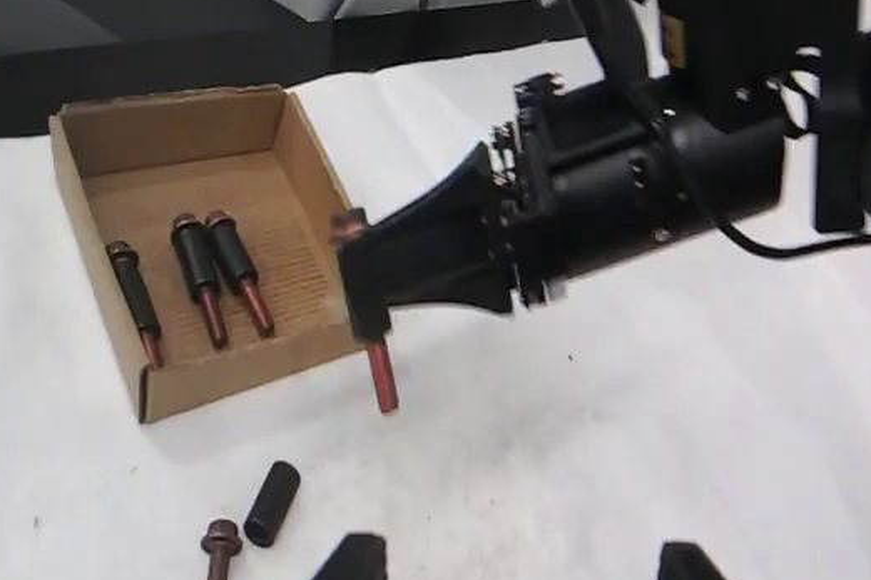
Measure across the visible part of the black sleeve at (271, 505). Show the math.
Physical span ≈ 3.9 cm
Edges: (253, 544), (291, 465)
Span in pixels = sqrt((291 - 253)^2 + (544 - 465)^2) = 88 px
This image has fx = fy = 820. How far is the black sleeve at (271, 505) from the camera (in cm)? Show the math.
Distance from the camera = focal length * physical span / span in pixels = 820 * 3.9 / 88 = 36.3 cm
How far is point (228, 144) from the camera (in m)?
0.489
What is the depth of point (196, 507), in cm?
37.3
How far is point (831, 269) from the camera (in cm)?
69.3
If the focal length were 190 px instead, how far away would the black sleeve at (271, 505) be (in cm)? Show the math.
Distance from the camera = focal length * physical span / span in pixels = 190 * 3.9 / 88 = 8.4 cm
